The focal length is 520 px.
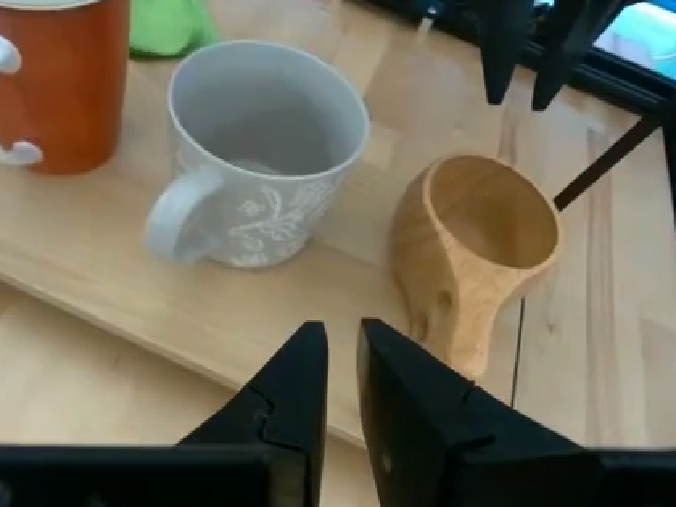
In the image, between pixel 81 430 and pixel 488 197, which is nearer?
pixel 81 430

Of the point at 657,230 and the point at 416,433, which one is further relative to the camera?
the point at 657,230

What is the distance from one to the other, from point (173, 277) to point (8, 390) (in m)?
0.107

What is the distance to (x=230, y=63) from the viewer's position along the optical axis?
0.280m

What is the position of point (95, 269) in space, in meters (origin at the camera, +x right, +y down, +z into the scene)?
(-0.135, 0.009, 0.276)

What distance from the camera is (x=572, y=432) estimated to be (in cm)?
36.2

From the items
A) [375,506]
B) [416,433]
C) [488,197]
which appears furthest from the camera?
[488,197]

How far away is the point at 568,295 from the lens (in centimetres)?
43.5

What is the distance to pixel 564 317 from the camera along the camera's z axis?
42.0 centimetres

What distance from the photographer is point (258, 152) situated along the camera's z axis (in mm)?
338

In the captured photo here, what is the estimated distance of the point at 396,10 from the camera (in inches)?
23.96

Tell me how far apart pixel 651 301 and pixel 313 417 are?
1.557 feet

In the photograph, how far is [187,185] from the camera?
22.6 centimetres

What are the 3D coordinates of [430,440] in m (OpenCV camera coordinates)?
(0.011, 0.022, 0.062)

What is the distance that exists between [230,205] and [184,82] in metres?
0.069

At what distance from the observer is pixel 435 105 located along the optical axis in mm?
529

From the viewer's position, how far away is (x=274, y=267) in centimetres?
31.8

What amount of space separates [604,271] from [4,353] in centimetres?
45.5

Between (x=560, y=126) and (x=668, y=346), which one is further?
(x=560, y=126)

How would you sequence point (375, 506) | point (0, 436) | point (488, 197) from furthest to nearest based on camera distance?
point (488, 197) > point (375, 506) > point (0, 436)

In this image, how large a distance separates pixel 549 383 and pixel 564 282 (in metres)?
0.098

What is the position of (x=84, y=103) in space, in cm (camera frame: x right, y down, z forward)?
(-13.5, -8.0, 26.5)

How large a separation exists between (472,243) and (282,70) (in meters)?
0.165
